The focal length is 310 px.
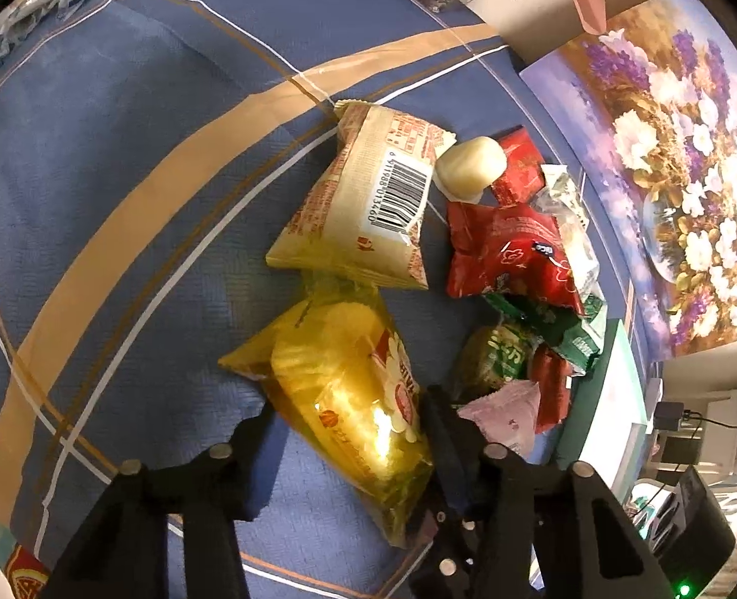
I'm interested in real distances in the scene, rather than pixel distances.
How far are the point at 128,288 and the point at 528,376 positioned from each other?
0.686 feet

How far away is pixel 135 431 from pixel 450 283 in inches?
6.29

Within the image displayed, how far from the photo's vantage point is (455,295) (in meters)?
0.149

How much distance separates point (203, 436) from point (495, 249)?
156 mm

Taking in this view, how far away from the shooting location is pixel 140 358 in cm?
9.8

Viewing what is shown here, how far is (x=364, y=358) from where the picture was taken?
9.7 centimetres

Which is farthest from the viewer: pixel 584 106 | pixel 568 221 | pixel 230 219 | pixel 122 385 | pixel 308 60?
pixel 584 106

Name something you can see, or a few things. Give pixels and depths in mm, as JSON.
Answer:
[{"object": "blue tablecloth", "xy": [117, 178], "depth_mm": 98}, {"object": "yellow snack bag", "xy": [350, 401], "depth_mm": 92}]

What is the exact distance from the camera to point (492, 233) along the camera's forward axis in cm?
14.4

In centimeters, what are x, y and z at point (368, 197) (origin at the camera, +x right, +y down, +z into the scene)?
(0.0, -3.8, 11.2)

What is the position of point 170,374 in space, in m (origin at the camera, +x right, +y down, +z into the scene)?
(-0.079, 0.029, 0.104)

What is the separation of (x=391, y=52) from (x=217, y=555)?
284mm

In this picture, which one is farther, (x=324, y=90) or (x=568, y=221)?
(x=568, y=221)

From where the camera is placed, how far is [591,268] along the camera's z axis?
0.198m

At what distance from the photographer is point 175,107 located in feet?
0.366

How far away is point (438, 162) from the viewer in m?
0.179

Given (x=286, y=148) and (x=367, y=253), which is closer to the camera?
(x=367, y=253)

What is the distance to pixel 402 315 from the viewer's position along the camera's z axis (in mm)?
156
